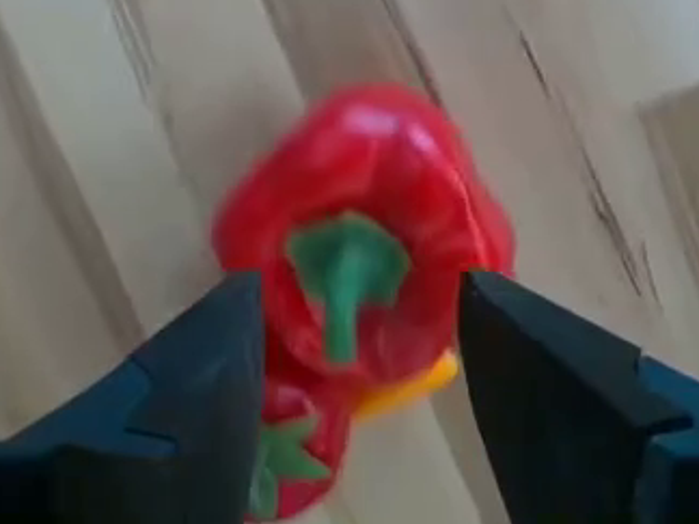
Going 4.4 inches along the direction the fingers point: short of the red pepper located at [361, 216] still? True or false? False.
